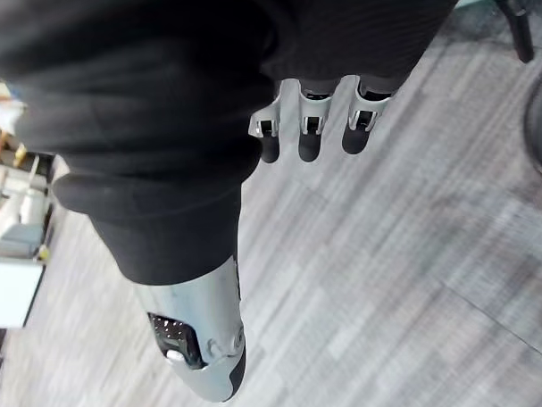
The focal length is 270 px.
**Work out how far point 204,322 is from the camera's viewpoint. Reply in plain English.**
Along the camera's viewing axis, point 204,322 is 67mm out.

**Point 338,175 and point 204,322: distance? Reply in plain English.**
The Euclidean distance from point 338,175 to point 204,322 measures 710mm.

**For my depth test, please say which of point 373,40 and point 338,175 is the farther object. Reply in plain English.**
Out of point 373,40 and point 338,175, the one further from the camera is point 338,175.

